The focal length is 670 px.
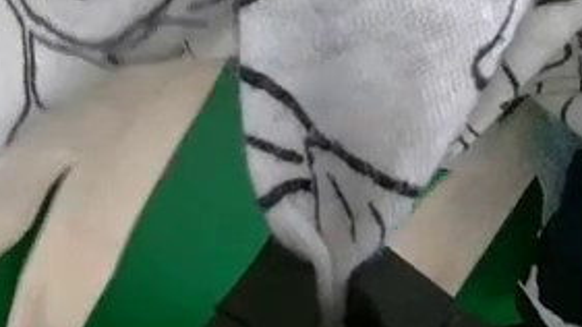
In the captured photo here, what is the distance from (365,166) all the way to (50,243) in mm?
109

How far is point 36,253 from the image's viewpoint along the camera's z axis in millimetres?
171

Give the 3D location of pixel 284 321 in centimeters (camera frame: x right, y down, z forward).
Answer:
(-0.1, 1.7, 7.3)

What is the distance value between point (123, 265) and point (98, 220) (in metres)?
0.026

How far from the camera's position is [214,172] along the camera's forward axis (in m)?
0.191

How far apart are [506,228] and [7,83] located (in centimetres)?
18.0

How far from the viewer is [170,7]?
0.469 feet

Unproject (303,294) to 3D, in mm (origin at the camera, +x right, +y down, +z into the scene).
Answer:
(1, 16, 81)

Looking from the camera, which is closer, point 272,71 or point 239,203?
point 272,71

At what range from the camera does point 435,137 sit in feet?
0.297

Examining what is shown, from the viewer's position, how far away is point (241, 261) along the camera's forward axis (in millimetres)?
213

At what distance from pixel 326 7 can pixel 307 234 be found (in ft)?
0.104

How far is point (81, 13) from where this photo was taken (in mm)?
137

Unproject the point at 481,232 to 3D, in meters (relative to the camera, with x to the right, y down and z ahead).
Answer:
(0.067, 0.024, 0.242)

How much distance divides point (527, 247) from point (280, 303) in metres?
0.202

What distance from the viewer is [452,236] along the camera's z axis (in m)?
0.240

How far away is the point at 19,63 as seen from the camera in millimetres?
138

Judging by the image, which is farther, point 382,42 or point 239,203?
point 239,203

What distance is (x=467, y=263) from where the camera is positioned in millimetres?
248
